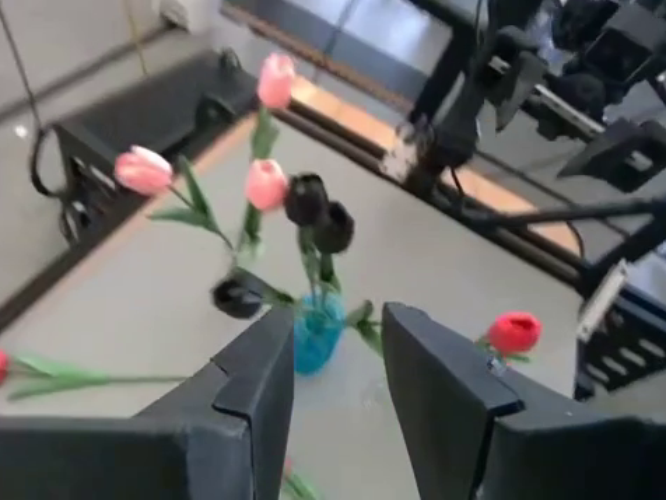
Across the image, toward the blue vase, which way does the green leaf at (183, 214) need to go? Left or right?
Right.
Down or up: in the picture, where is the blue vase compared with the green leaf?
Down.
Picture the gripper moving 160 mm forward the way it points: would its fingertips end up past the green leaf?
No.
